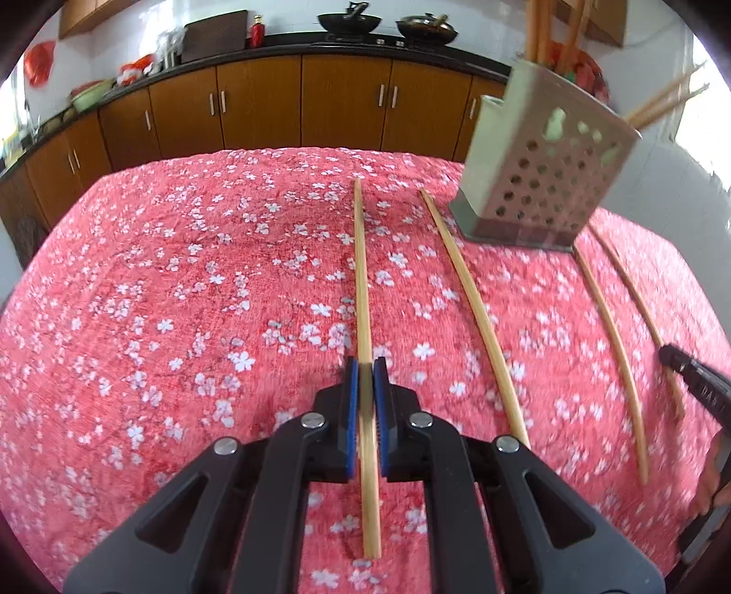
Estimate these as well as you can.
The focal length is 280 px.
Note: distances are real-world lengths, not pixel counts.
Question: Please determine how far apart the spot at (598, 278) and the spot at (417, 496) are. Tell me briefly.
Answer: roughly 9.9 inches

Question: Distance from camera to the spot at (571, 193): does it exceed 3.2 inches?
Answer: yes

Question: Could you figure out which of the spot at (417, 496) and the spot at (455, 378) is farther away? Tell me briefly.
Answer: the spot at (455, 378)

